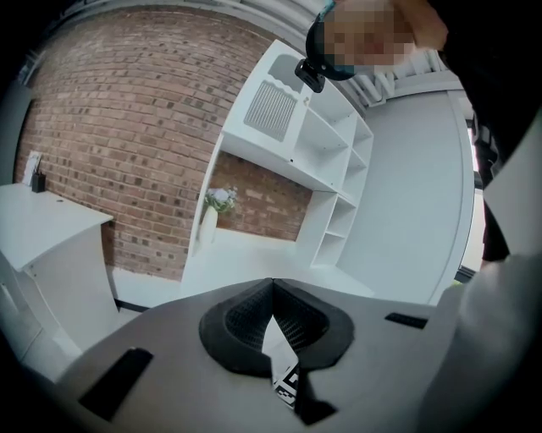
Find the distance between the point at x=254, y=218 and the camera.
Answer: 857 mm
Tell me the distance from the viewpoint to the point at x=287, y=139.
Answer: 493 mm
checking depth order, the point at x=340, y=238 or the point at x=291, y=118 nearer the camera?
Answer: The point at x=291, y=118
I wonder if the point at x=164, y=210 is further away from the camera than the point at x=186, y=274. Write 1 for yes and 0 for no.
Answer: 1
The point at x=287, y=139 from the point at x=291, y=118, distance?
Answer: 103 mm
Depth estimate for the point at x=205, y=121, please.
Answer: 585 mm
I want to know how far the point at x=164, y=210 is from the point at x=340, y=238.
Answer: 1206 mm
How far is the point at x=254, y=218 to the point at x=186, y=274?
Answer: 553 mm
